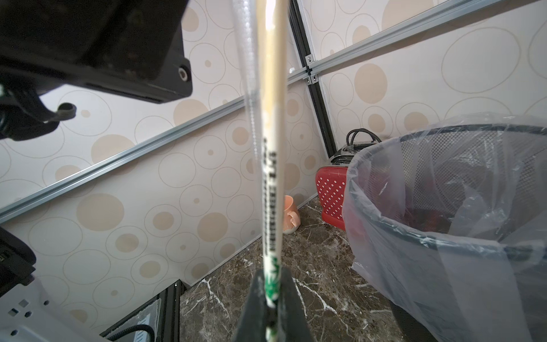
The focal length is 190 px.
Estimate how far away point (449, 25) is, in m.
0.35
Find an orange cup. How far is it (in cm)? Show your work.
Location: (291, 223)
Endpoints: (291, 232), (293, 198)
Apparent size = √((293 − 291)² + (232 − 198)²) = 34 px
Real size ≈ 10.5 cm
Depth = focal length × real size ÷ apparent size = 190 × 10.5 ÷ 34 = 58.7 cm
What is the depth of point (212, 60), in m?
0.58
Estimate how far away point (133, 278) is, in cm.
60.8
